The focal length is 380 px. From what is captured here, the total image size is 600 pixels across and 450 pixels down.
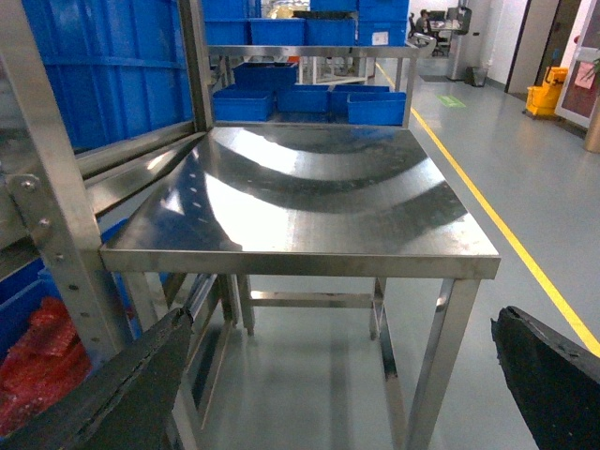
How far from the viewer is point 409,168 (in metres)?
0.786

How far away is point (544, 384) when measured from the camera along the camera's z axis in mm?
83

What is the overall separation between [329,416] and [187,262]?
85.3cm

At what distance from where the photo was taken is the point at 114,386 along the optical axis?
69 mm

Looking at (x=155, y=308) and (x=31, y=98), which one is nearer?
(x=31, y=98)

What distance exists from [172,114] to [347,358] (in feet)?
3.191

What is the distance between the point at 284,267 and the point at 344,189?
24.2cm

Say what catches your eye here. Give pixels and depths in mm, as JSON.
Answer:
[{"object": "tabletop", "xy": [319, 202], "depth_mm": 646}]

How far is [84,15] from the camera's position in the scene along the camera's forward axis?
2.195 feet

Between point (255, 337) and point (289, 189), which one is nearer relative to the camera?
point (289, 189)

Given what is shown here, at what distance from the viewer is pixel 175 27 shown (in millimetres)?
949

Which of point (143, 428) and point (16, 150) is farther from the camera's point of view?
point (16, 150)

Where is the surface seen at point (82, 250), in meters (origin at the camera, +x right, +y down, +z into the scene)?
(-0.282, 0.022, 0.475)

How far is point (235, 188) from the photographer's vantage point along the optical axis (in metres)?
0.695

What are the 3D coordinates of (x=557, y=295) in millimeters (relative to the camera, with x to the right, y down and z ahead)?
(1101, 275, 1640)

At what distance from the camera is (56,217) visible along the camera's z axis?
1.440 ft

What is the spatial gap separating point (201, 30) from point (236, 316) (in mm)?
944

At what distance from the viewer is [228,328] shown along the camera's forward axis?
1.382 meters
